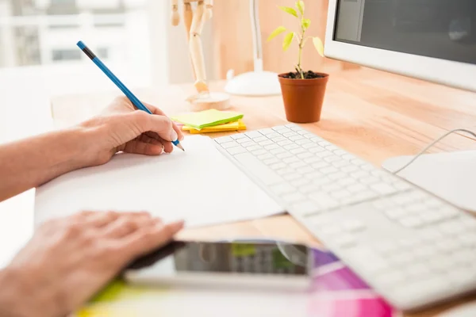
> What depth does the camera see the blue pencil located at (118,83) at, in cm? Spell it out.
Eighty-three centimetres
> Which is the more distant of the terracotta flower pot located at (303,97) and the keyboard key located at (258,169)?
The terracotta flower pot
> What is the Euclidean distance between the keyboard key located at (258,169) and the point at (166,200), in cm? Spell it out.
Ten centimetres
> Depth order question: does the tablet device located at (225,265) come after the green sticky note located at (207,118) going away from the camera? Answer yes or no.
No
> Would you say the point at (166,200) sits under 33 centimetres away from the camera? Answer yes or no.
No
